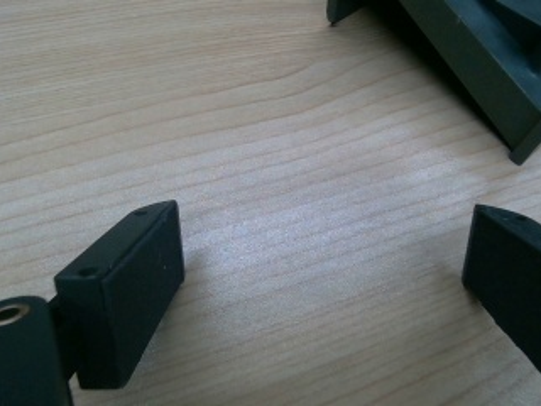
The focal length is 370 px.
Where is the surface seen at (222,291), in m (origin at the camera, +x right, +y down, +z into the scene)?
(-0.013, 0.025, 0.104)

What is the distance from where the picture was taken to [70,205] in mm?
118

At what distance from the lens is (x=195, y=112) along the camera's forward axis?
0.438 ft

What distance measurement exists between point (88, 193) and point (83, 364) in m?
0.068

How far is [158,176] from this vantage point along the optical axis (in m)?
0.122

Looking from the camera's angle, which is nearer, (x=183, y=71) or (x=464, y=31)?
(x=464, y=31)

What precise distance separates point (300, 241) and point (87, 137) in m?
0.082

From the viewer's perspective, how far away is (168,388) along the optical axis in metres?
0.093

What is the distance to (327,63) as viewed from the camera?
14.3 cm

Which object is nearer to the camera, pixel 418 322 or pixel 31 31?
pixel 418 322

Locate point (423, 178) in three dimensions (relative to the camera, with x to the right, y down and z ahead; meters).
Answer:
(0.051, -0.008, 0.118)

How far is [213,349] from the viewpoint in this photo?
3.82 inches

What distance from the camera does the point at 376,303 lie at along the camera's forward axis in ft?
0.330

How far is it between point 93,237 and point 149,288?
4.9 cm

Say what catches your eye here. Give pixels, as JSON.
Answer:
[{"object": "dark grey wire basket", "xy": [521, 68]}]

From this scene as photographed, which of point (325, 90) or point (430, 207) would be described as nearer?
point (430, 207)

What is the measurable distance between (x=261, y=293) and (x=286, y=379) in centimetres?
2.3

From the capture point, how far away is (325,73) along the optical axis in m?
0.141
